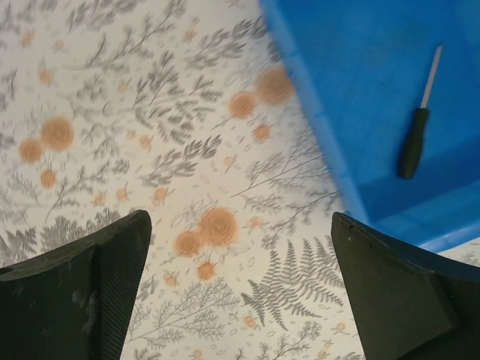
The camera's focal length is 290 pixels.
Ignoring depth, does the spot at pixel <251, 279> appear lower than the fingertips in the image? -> Yes.
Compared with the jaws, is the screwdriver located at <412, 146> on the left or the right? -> Right.
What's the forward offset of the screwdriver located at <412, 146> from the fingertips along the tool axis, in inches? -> 5.6 inches.
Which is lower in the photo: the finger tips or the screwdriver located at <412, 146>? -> The finger tips.
